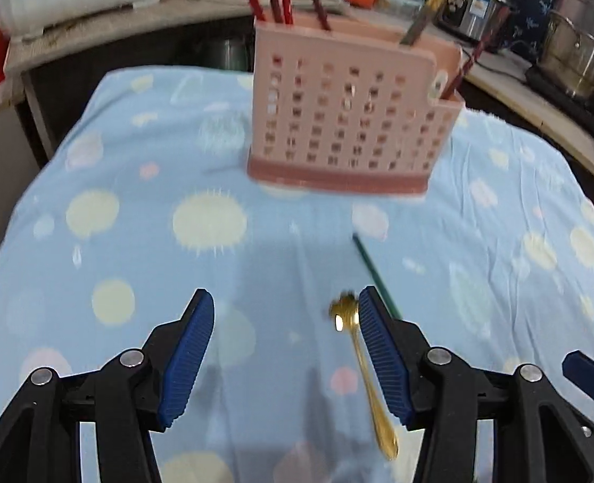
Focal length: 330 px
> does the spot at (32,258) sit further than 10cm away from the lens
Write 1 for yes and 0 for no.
1
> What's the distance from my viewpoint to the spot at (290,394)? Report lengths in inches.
7.5
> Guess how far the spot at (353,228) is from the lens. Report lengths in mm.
278
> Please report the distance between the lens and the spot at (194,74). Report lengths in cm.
39.4
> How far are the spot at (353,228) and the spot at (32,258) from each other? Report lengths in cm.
27.8
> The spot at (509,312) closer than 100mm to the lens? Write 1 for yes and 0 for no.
0
